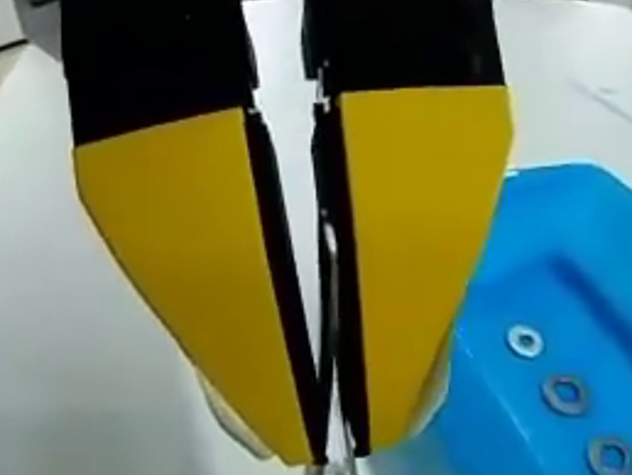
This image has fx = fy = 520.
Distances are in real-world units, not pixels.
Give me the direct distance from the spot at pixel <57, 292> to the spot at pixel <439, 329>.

~22.2cm

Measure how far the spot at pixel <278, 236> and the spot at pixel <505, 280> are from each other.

~18.9cm

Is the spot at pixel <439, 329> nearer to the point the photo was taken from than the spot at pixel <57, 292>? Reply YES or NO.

YES

